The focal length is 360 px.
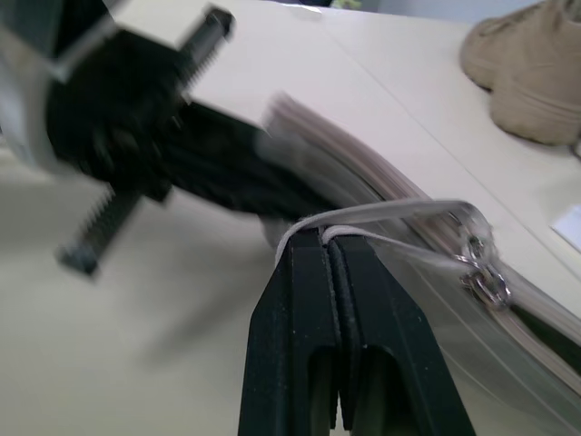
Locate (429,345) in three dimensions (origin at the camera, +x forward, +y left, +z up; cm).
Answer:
(6.0, -2.4, -2.1)

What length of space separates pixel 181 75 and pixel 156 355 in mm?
118

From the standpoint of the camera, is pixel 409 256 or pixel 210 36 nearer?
pixel 409 256

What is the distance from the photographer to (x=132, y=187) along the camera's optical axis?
140 millimetres

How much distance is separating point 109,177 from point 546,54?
17.43 inches

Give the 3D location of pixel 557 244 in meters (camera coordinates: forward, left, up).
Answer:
(0.285, -0.216, -0.022)

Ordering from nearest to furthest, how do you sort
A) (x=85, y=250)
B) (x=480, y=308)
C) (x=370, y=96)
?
(x=480, y=308)
(x=85, y=250)
(x=370, y=96)

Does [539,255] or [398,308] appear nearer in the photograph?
[398,308]

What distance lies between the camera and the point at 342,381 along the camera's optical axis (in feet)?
0.20

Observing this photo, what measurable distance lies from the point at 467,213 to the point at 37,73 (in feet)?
0.44

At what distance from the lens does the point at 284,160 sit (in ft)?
0.44

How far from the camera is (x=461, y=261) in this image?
92 mm

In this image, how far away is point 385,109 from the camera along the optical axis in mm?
383

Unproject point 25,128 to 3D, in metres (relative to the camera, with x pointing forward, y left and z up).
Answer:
(0.121, 0.089, 0.030)

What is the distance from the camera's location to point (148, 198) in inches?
5.81

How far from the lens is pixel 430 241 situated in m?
0.10

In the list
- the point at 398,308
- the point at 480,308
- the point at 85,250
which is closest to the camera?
the point at 398,308

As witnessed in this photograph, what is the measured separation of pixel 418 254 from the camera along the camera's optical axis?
94mm

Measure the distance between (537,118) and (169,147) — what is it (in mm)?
411

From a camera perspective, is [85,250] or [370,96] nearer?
[85,250]

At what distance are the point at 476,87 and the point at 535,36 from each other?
94 millimetres

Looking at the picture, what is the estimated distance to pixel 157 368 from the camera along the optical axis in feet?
0.51

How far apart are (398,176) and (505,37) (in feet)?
1.54
